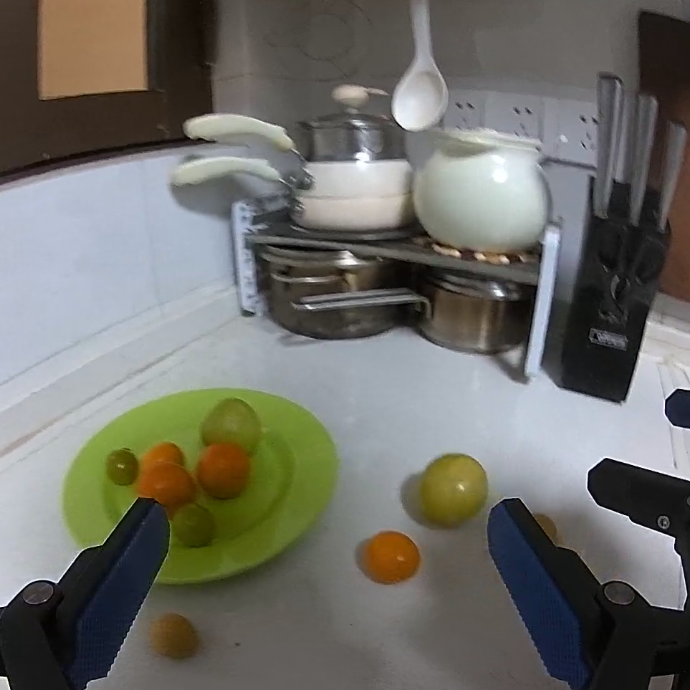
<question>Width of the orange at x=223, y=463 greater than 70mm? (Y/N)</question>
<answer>N</answer>
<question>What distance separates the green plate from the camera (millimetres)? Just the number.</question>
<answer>312</answer>
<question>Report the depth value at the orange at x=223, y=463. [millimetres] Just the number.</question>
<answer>303</answer>
